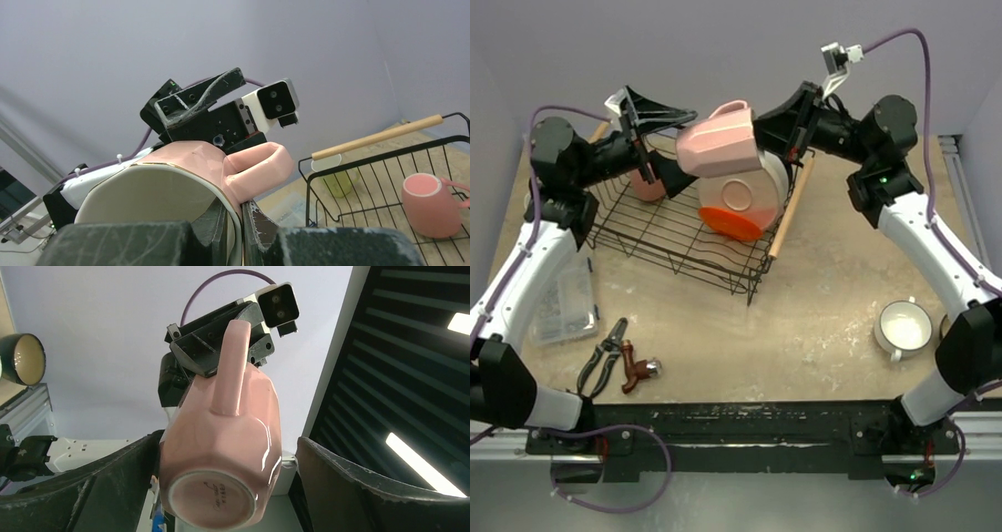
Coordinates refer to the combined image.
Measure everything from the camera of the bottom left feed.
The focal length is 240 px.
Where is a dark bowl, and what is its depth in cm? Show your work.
Location: (22, 359)
Edge pixels: (22, 334), (22, 385)
Size in pixels = 385 - 334 = 51 px
Actual size ≈ 11.5 cm
Depth = focal length × actual size / size in pixels = 240 × 11.5 / 51 = 54.1 cm
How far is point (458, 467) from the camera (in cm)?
140.8
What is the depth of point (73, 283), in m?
0.63
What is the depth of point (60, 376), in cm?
73.1
